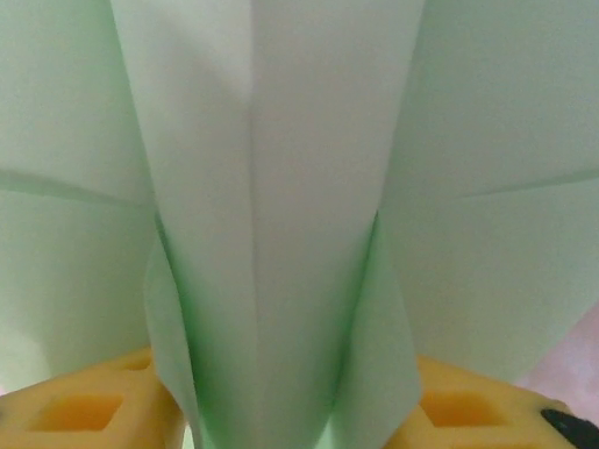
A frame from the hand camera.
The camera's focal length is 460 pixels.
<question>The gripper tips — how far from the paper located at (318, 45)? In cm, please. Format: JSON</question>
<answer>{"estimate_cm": 6.5}</answer>
